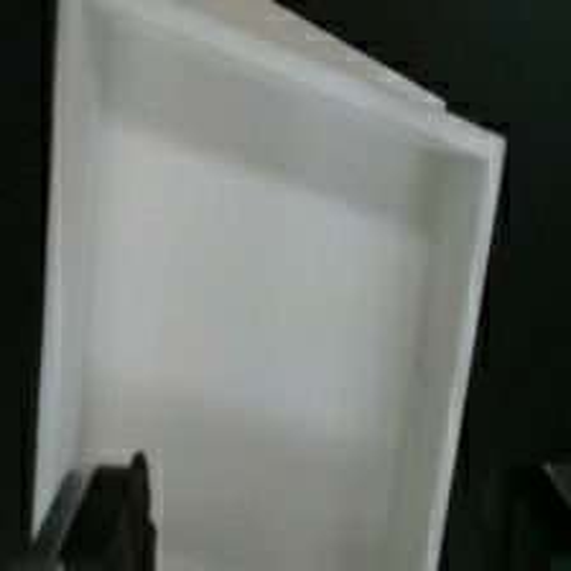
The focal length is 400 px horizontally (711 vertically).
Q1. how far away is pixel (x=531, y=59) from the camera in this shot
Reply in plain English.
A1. I'd say 18.9 cm.

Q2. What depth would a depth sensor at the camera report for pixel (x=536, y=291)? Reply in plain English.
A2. About 20.3 cm from the camera.

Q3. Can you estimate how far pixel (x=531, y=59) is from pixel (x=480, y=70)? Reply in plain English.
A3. Just about 2.6 cm.

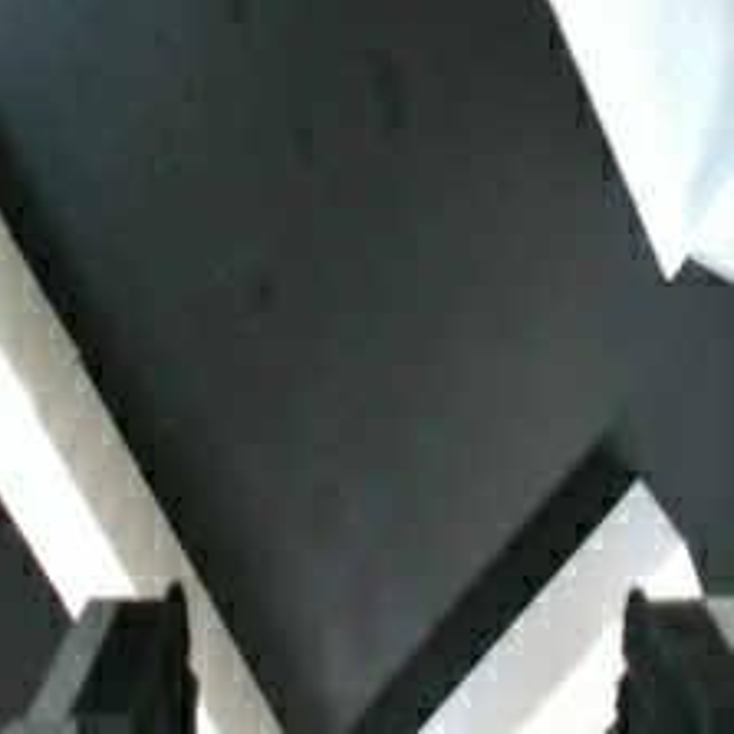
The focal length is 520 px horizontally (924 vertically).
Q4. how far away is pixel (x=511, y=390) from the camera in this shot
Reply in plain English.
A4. I'd say 19.8 cm.

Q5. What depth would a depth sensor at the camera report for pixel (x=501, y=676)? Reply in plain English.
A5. About 20.6 cm from the camera.

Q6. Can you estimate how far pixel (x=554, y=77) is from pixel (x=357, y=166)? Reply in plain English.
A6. Just about 7.0 cm.

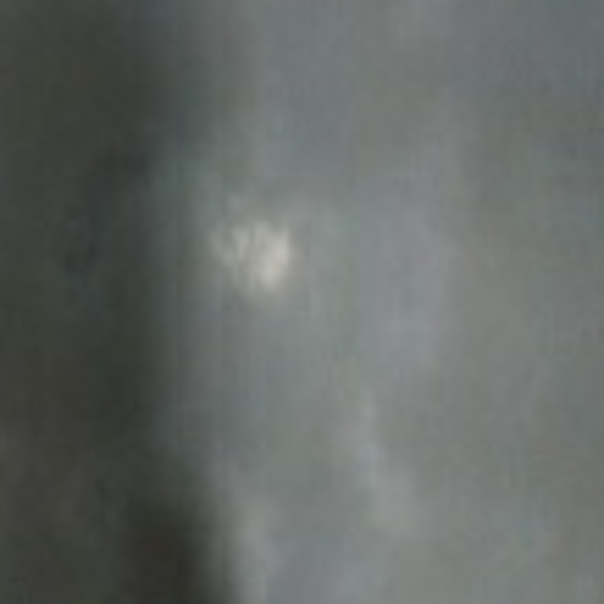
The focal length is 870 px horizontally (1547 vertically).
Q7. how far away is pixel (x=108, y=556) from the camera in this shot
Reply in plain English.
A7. I'd say 17.9 cm.

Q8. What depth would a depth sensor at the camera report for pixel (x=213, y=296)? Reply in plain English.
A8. About 16.4 cm from the camera.

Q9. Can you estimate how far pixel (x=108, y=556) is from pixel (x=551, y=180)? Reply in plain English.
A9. Just about 9.6 cm.

